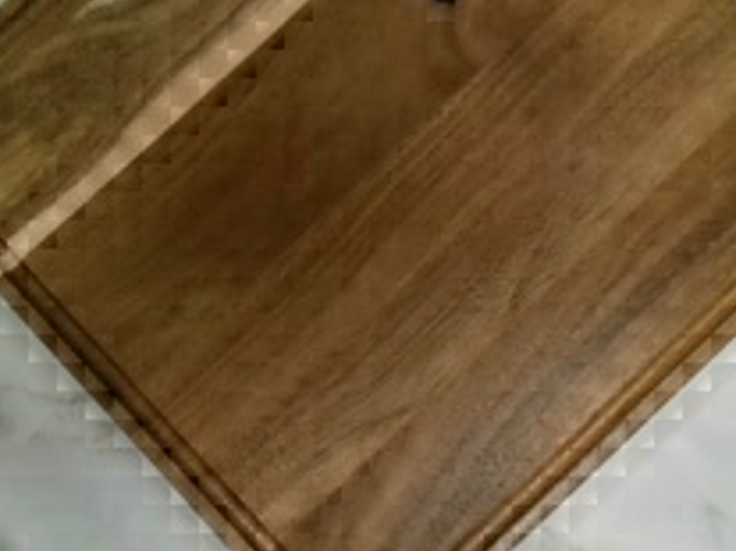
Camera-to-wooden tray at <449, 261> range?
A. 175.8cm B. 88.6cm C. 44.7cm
C
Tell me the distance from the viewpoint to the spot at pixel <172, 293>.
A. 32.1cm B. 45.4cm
B
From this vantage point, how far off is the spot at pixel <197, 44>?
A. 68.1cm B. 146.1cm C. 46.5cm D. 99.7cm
C
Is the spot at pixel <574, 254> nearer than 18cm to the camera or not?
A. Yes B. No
B
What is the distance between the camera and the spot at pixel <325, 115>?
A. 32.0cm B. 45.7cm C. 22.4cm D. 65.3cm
B
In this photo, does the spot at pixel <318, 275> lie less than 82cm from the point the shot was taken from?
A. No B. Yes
B
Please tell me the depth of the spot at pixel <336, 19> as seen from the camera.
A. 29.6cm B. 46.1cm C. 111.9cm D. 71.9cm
B
